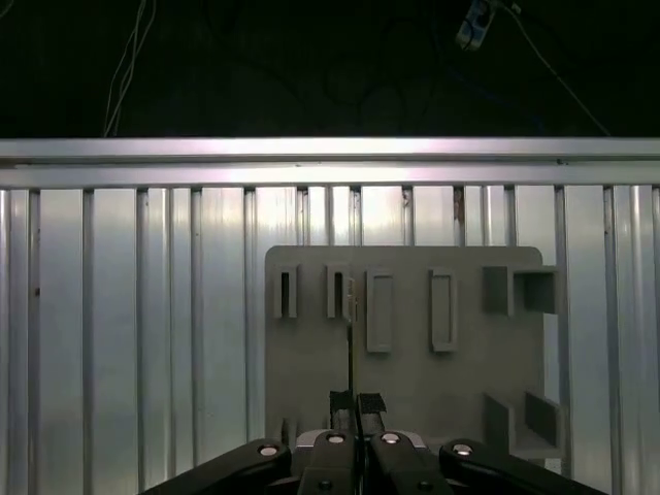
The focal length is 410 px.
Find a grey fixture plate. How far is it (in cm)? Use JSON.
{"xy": [411, 371], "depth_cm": 29.8}
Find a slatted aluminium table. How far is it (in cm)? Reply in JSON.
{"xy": [123, 310], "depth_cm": 29.9}
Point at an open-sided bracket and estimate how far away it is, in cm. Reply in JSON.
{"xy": [525, 288], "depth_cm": 30.2}
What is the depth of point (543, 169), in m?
0.315
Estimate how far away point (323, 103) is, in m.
1.151
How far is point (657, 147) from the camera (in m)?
0.317
